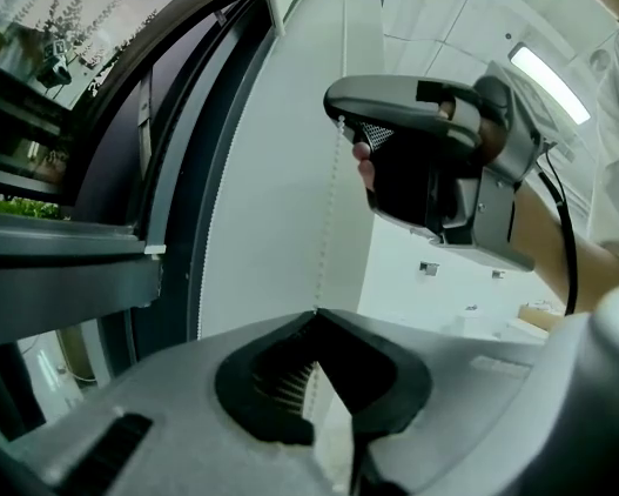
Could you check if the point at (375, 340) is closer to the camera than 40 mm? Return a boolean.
False
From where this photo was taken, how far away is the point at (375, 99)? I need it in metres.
About 0.083 m
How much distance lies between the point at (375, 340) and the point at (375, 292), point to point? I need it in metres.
About 1.779 m
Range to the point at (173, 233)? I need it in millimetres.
About 204 mm
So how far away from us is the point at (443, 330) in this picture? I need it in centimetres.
About 158.3 cm
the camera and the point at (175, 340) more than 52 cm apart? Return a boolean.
False
